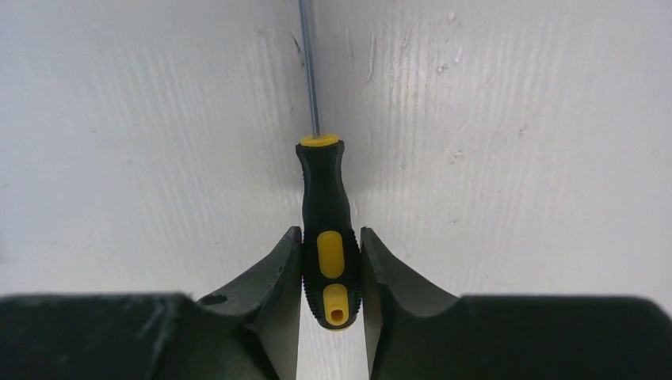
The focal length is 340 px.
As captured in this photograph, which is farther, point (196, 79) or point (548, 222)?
point (548, 222)

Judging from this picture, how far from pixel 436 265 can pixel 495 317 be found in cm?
16.3

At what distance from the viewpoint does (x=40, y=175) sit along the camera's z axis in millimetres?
162

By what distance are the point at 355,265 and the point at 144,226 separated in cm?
13.0

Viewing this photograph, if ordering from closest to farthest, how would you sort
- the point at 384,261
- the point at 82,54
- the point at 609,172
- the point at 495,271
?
the point at 384,261 → the point at 82,54 → the point at 609,172 → the point at 495,271

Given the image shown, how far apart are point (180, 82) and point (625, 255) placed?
244 mm

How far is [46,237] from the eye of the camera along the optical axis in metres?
0.178

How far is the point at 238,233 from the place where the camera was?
0.582 feet

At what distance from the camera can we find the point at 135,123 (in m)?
0.151

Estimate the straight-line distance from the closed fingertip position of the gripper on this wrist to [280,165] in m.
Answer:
0.041

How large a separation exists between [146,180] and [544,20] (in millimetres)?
188

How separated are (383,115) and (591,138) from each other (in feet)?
0.322

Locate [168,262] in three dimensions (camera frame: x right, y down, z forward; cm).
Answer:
(-9.2, 3.8, 18.6)

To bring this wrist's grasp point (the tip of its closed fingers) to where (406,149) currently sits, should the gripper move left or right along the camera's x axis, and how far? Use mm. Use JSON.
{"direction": "right", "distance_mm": 34}

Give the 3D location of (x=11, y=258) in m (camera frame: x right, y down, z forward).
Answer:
(-0.177, 0.035, 0.184)

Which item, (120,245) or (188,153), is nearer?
(188,153)

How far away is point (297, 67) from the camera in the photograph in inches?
5.54

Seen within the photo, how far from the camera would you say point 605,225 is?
177 millimetres

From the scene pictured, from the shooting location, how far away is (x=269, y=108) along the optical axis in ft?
0.487

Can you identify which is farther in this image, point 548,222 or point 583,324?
point 548,222

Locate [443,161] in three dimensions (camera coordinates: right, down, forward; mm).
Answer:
(51, -15, 160)

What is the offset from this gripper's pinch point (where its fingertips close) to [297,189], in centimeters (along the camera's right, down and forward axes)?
(-1.7, -2.0, 1.7)

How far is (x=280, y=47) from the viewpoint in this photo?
137 mm

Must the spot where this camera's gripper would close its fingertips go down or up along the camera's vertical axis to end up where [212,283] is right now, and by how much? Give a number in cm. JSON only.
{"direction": "down", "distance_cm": 3.3}

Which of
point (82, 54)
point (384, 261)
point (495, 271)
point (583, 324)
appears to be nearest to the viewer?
point (583, 324)

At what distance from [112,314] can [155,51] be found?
0.448ft

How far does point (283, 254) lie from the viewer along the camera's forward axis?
108 millimetres
